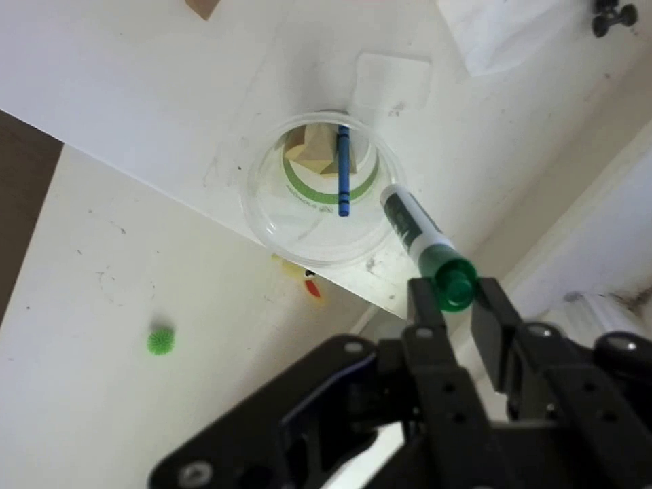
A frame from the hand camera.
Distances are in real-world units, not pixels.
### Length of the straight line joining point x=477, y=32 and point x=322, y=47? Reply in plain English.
The actual distance between point x=477, y=32 and point x=322, y=47 is close to 10.8 cm.

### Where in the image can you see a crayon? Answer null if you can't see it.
x=343, y=172

